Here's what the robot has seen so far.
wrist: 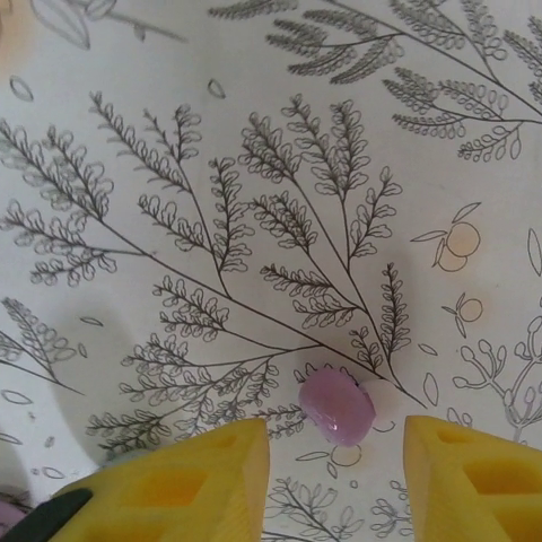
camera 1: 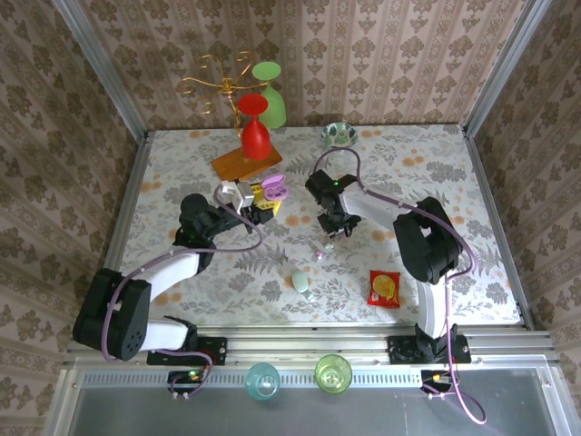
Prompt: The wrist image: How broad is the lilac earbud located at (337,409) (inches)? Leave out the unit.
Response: 0.6

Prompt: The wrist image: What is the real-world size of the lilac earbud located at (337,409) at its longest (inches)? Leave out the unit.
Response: 0.9

